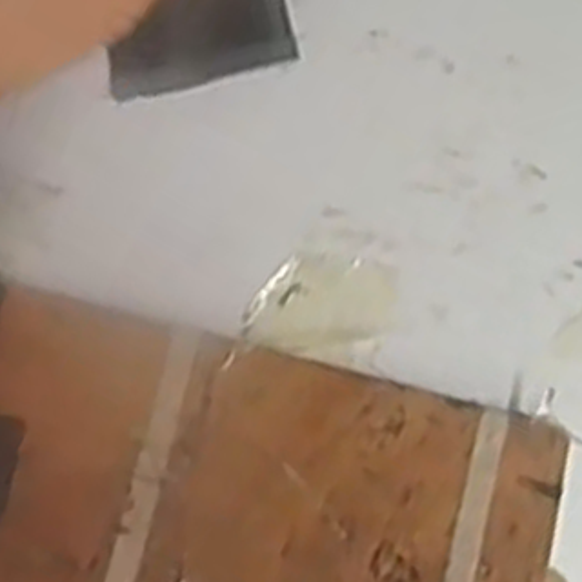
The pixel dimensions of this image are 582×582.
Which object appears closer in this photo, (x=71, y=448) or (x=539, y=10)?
(x=71, y=448)

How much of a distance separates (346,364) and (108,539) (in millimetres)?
103

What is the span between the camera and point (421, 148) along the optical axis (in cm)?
49.1

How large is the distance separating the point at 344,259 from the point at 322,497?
0.087 meters

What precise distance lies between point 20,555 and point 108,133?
15.5 cm

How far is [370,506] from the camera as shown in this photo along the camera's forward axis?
0.448 m

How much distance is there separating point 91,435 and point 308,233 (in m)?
0.108

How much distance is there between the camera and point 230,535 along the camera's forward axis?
443 mm

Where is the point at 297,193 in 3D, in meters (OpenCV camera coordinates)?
(0.002, -0.036, 0.484)

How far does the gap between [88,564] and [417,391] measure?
12.6 cm

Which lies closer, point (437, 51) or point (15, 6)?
point (15, 6)

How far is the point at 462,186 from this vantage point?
48.9cm

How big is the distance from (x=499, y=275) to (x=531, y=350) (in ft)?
0.094

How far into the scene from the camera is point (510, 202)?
0.489 meters

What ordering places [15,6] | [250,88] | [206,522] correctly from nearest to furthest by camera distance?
1. [15,6]
2. [206,522]
3. [250,88]

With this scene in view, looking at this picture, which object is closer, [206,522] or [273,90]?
[206,522]

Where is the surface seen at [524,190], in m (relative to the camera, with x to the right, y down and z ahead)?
(0.086, -0.038, 0.490)

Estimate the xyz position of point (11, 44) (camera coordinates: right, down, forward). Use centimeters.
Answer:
(-6.6, -5.8, 29.9)

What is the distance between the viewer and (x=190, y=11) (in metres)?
0.355

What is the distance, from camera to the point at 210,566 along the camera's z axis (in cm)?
44.1

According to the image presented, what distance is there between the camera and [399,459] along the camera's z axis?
452mm

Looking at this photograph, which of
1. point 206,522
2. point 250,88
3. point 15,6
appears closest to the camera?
point 15,6

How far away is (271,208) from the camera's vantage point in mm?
482
